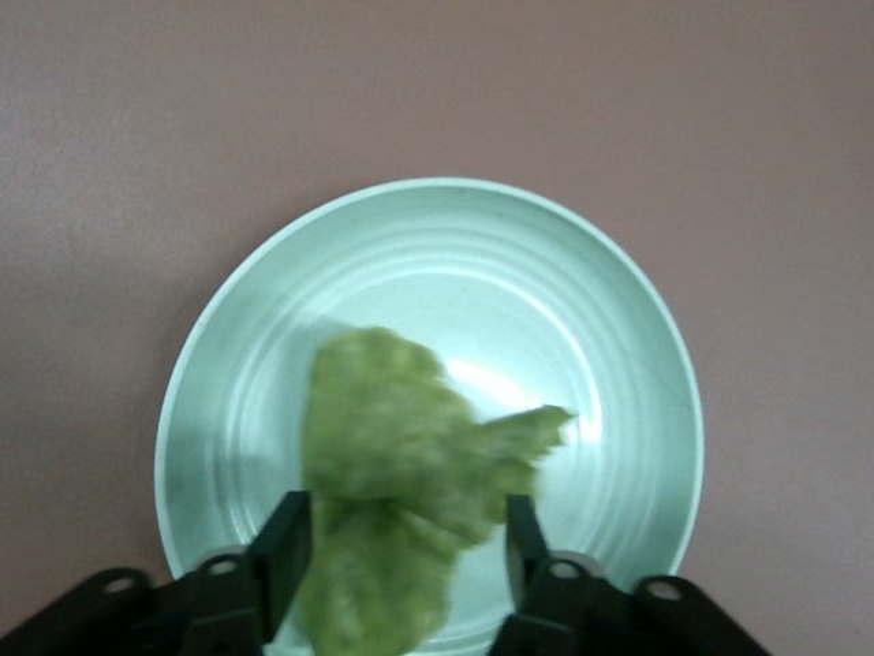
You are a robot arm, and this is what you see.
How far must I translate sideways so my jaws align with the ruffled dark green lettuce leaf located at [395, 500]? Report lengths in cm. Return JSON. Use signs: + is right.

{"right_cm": -0.6}

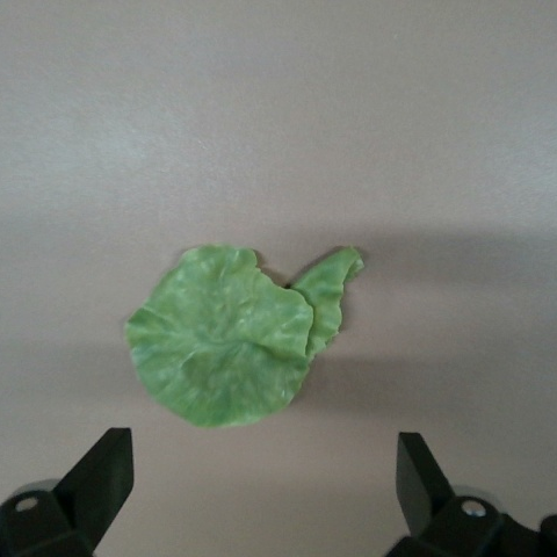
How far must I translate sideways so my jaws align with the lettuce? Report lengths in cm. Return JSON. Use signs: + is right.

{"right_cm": -3.0}

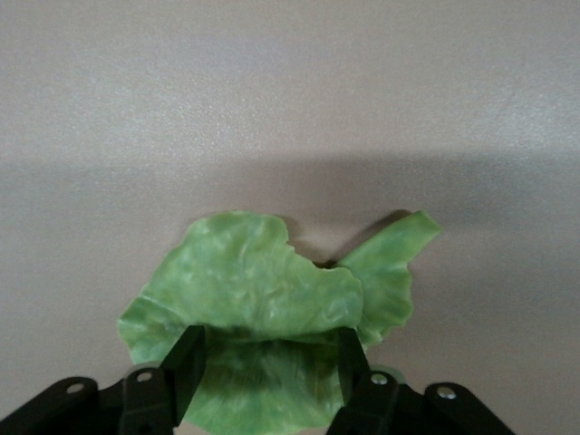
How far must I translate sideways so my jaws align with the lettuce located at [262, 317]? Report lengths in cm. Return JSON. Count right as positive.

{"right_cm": -0.2}

